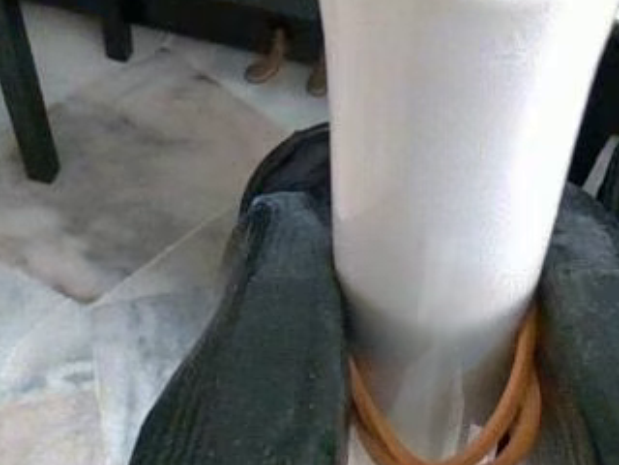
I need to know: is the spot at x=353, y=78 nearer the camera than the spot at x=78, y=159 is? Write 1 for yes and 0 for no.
1
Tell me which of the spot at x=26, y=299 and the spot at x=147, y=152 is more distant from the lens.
spot at x=147, y=152
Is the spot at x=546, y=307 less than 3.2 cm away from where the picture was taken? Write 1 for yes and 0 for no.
0
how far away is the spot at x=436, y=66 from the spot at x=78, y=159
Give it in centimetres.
108
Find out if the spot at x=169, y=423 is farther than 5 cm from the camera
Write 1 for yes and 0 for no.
1
